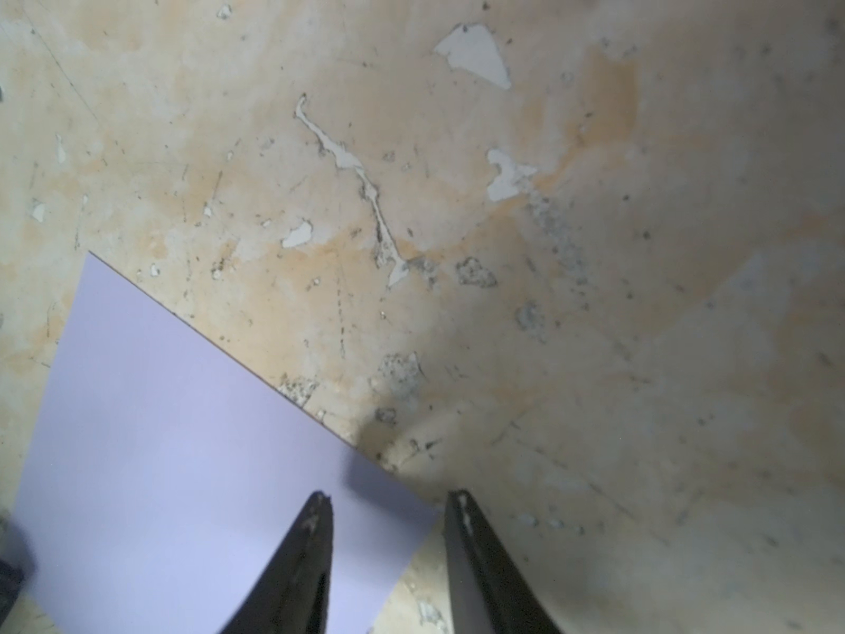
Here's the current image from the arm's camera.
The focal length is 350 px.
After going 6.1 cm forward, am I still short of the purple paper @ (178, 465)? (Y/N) N
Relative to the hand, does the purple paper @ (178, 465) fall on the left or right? left
